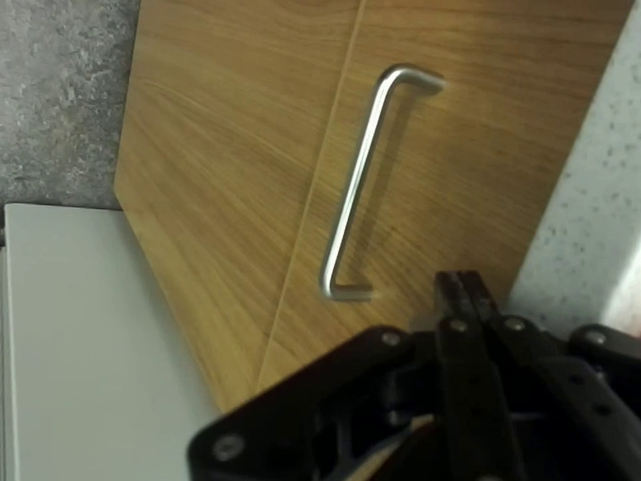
> Find the distance between the bench at [610, 200] and the camera. [cm]
12.9 cm
> Less than 30 cm from the camera: is that where the fridge at [102, 327] is? Write 1 for yes and 0 for no.
0
> Could you estimate how far the cabinet door at [229, 153] is from the camera? [cm]
40.9 cm
